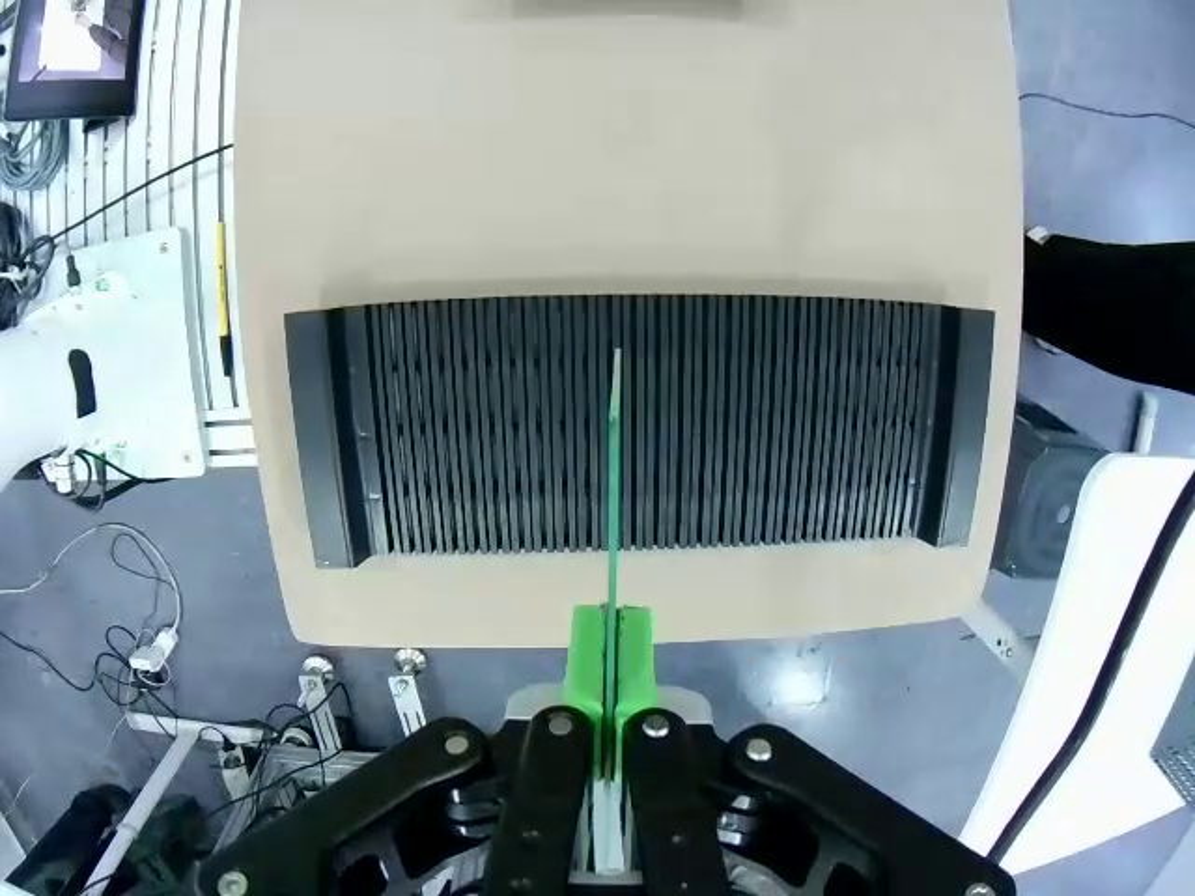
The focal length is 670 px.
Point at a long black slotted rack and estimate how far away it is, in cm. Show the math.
Location: (469, 430)
Opposite edges: (638, 295), (647, 549)
Size in pixels = √((647 − 638)² + (549 − 295)²) = 254 px
Actual size ≈ 17.7 cm
Depth = focal length × actual size ÷ size in pixels = 670 × 17.7 ÷ 254 = 46.7 cm
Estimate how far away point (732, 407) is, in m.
0.444
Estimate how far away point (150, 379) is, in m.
0.527
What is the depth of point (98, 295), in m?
0.506
